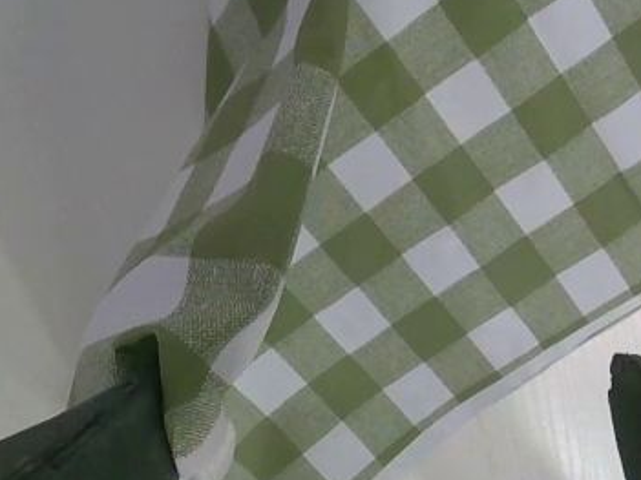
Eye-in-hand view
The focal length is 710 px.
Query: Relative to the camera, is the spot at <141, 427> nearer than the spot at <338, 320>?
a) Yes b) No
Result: a) Yes
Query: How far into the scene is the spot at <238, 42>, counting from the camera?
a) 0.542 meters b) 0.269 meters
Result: b) 0.269 meters
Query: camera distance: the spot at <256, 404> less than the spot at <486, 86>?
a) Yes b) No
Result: b) No
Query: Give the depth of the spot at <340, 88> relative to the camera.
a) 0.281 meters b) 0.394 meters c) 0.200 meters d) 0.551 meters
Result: a) 0.281 meters
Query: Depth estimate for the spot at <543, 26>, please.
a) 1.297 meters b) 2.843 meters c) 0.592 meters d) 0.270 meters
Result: d) 0.270 meters
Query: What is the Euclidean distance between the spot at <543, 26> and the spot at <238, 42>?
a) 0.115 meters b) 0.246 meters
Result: a) 0.115 meters
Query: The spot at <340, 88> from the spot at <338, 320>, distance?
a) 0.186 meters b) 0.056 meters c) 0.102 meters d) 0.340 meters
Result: c) 0.102 meters
